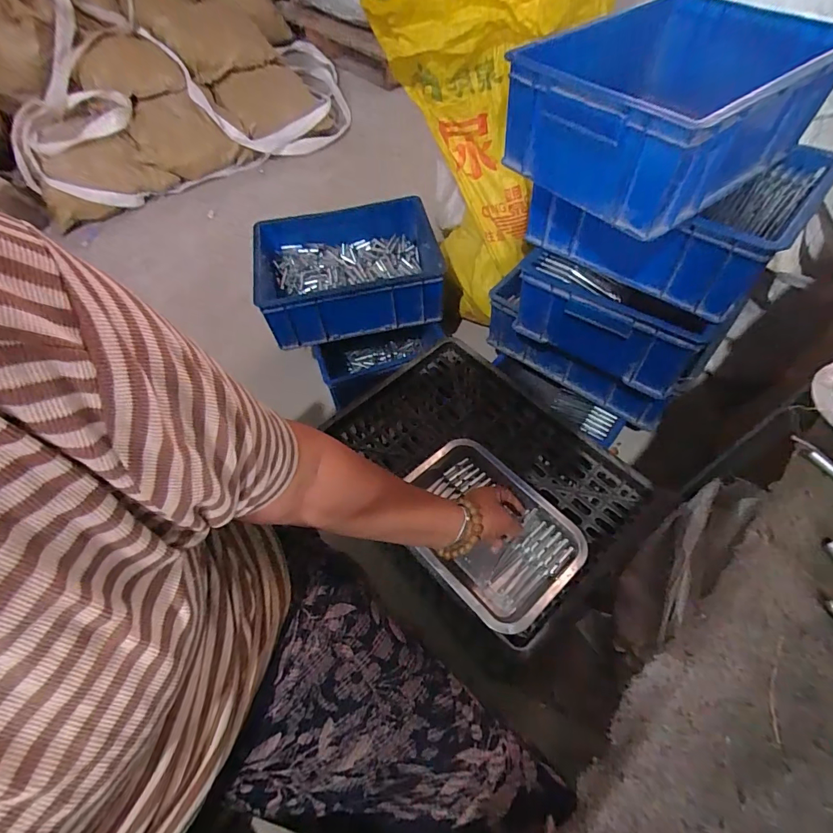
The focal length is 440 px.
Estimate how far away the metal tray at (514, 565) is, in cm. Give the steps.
Endpoints: (410, 471), (554, 599)
True span ≈ 28.1 cm
Span in the image = √((554 - 410)² + (599 - 471)²) = 193 px
Depth = focal length × true span / span in the image = 440 × 28.1 / 193 = 64.1 cm
